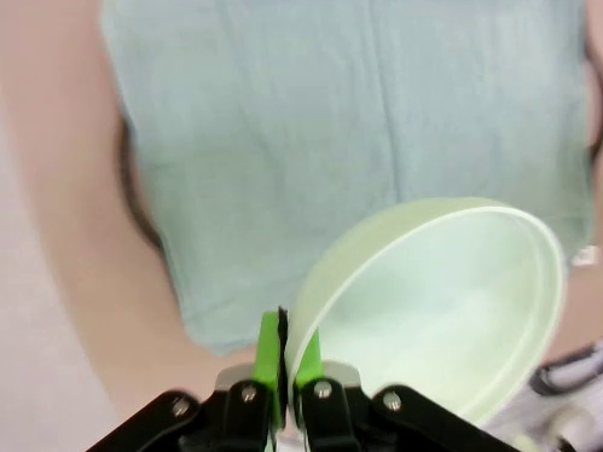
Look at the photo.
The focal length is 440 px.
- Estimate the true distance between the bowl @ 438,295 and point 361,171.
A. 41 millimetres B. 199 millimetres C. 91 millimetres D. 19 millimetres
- B. 199 millimetres
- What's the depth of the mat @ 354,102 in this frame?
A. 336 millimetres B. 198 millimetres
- A. 336 millimetres
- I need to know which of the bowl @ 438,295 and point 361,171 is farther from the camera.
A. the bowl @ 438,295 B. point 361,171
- B. point 361,171
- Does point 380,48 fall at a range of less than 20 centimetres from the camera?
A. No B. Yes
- A. No
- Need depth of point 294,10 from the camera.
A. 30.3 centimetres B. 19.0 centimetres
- A. 30.3 centimetres
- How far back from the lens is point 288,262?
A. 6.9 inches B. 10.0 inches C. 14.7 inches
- C. 14.7 inches
